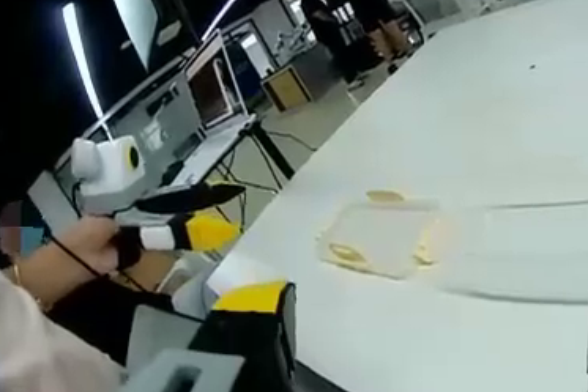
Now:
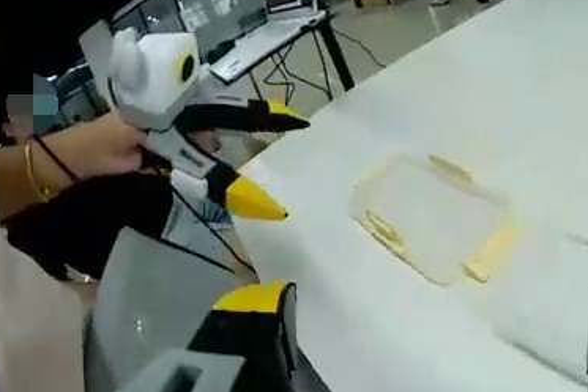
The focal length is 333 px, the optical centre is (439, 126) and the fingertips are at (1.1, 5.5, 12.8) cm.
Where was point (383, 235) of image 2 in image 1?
[348, 259]
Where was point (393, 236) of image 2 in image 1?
[356, 257]
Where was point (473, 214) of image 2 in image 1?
[413, 222]
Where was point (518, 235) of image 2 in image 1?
[450, 222]
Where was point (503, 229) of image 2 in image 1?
[438, 221]
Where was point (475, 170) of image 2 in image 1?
[404, 191]
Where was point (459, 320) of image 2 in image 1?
[421, 295]
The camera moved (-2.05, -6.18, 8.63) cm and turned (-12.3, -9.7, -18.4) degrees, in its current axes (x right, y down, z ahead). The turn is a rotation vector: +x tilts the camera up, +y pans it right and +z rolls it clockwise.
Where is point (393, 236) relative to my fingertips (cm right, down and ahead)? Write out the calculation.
Match in image 1: (356, 257)
Lens distortion: large, but it mostly cancels out here
Corrected for the turn = (356, 257) rotated by (12.3, 9.7, 18.4) degrees = (393, 157)
Shift in y = 157 - 236 = -79 px
Pixels from centre = 157 - 126 = 31 px
Depth = (focal length * move down - pixels from centre * move ahead) / shift = (333 * (-6.18) - 31 * 8.63) / (-79) = (-2057.94 - 267.53) / (-79) = -2325.47 / (-79) = 29.4 cm
Right of the camera: about -4.3 cm
Down from the camera: about 10.3 cm
From the fingertips = (right, down, depth) - fingertips = (-4.3, 10.3, 29.4) - (1.1, 5.5, 12.8) = (-5.4, 4.8, 16.6) cm
Would the fingertips close on that exact spot? no
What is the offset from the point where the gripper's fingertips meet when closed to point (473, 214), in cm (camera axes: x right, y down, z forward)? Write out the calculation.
Match in image 1: (413, 222)
Lens distortion: small
Corrected for the turn = (413, 222) rotated by (12.3, 9.7, 18.4) degrees = (452, 145)
Shift in y = 145 - 214 = -69 px
Pixels from centre = 145 - 126 = 19 px
Depth = (focal length * move down - pixels from centre * move ahead) / shift = (333 * (-6.18) - 19 * 8.63) / (-69) = (-2057.94 - 163.97) / (-69) = -2221.91 / (-69) = 32.2 cm
Right of the camera: about 3.4 cm
Down from the camera: about 8.8 cm
From the fingertips = (right, down, depth) - fingertips = (3.4, 8.8, 32.2) - (1.1, 5.5, 12.8) = (2.3, 3.3, 19.4) cm
Would the fingertips close on that exact spot? no
